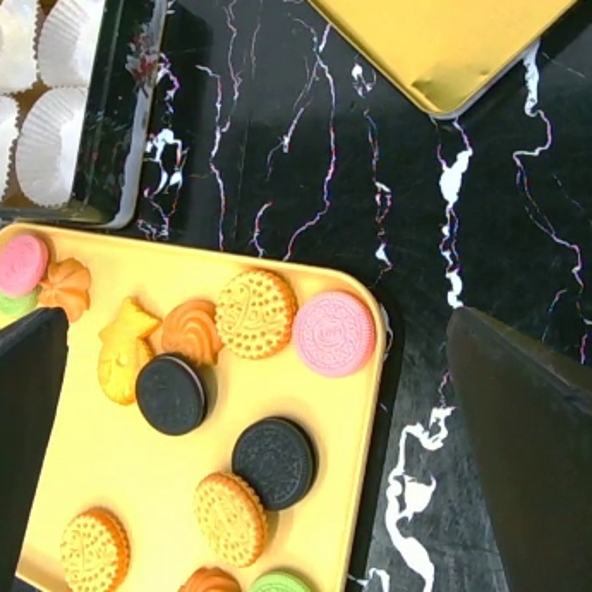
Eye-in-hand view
What distance along the pointing axis separates the jaws from the orange cookie at (230, 515)? 0.030 m
Is the dark cookie at (273, 452) still farther away than 0.08 m along the line the tool tip is pointing? no
Is the yellow tray at (108, 460) less than 0.2 m away from the gripper tips or not? no
how much do we shift the wrist sideways to center the fingers on the dark cookie at (273, 452) 0.008 m right
